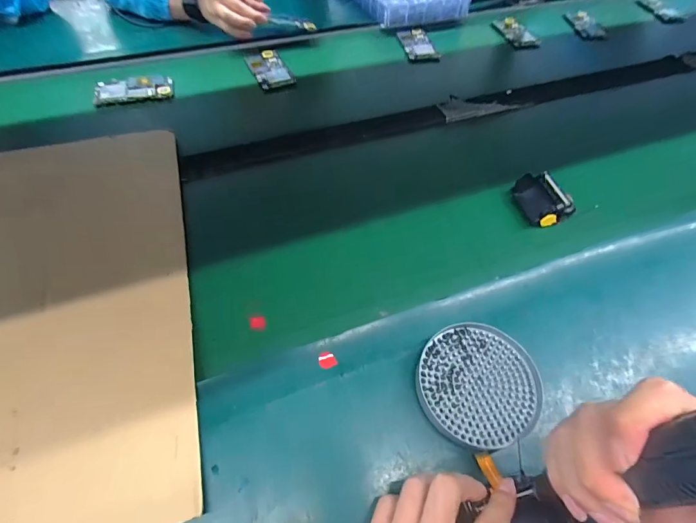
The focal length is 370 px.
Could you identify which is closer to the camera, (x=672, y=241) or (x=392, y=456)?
(x=392, y=456)

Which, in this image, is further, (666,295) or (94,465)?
(94,465)

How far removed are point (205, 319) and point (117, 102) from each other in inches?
17.56

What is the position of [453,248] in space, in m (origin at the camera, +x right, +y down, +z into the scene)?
(0.136, -0.016, 0.481)

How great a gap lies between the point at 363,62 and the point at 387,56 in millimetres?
54

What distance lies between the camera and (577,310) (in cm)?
41.0

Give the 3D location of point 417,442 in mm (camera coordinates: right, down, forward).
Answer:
(63, 164, 337)

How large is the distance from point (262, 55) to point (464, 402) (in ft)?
2.268

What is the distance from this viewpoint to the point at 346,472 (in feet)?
1.054

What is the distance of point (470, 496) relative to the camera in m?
0.274

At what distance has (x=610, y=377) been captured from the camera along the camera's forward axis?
1.236 ft

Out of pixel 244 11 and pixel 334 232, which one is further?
pixel 244 11

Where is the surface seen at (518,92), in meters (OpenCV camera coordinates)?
(0.306, -0.302, 0.665)

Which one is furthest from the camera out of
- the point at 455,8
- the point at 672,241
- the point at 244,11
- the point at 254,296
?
the point at 455,8

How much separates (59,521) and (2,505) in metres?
0.063

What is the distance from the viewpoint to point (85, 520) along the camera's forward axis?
458 millimetres

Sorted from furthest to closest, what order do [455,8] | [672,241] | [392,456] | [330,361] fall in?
[455,8] → [672,241] → [330,361] → [392,456]

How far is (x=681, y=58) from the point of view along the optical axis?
2.502 feet

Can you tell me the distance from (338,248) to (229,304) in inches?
5.85

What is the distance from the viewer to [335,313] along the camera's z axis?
410 millimetres

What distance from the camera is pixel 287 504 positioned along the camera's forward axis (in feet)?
1.002

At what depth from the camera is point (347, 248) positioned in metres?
0.472

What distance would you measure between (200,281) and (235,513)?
23.1 cm
